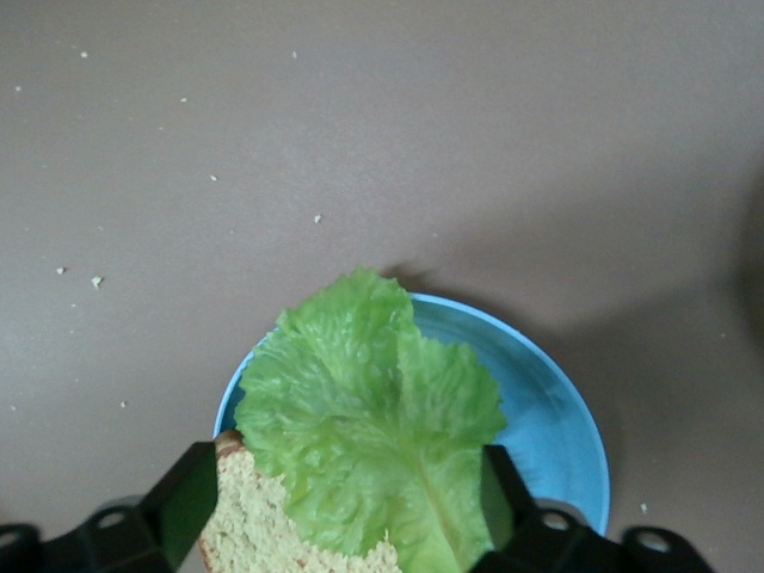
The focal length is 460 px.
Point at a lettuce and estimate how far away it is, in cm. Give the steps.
Pixel: (369, 418)
Edge pixels: (285, 498), (487, 370)
Size in the image = sqrt((487 - 285)^2 + (498 - 370)^2) = 239 px
Actual size: about 8.7 cm
Depth = focal length * actual size / size in the image = 460 * 8.7 / 239 = 16.7 cm
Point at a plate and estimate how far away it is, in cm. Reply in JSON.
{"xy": [556, 418], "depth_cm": 22.0}
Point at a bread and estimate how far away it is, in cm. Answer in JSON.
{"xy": [269, 525], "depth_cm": 20.8}
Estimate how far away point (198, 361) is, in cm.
26.5
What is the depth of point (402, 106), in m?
0.221
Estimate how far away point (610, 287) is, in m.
0.217
